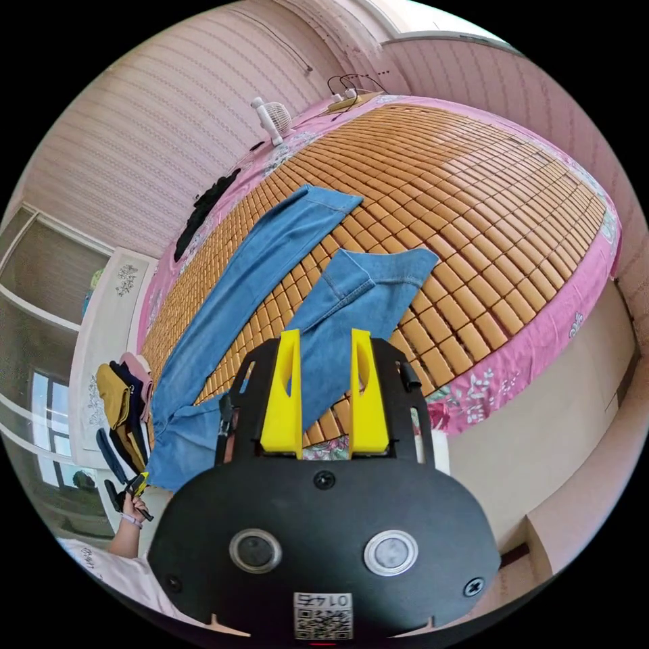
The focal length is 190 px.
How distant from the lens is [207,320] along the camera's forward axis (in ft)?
1.439

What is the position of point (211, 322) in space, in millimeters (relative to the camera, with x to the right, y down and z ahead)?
(-286, -21, 424)

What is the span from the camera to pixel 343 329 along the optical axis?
0.777ft

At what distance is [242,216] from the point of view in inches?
21.14

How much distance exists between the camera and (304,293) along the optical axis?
0.966ft

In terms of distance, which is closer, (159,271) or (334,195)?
(334,195)

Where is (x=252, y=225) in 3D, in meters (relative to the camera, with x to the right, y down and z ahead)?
(-0.210, -0.300, 0.468)

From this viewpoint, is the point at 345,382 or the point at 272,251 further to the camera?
the point at 272,251

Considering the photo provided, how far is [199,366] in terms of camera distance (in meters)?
0.409

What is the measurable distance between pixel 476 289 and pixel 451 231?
3.44 inches

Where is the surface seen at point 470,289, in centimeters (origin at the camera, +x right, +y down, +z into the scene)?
(16.3, -4.7, 17.6)

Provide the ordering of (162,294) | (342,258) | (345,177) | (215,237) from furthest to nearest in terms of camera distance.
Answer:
(162,294)
(215,237)
(345,177)
(342,258)

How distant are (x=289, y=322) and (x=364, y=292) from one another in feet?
0.394

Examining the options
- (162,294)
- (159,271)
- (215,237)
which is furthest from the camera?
(159,271)

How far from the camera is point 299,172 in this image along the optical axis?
17.57 inches

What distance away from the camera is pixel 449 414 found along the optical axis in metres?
0.167

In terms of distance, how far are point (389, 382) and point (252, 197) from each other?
2.502 ft

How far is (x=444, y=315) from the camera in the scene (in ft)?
0.611

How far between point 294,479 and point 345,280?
239 millimetres

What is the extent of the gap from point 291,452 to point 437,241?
0.886 feet

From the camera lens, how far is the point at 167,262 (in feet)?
3.504

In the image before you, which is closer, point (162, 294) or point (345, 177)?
point (345, 177)

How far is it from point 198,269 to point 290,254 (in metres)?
0.520
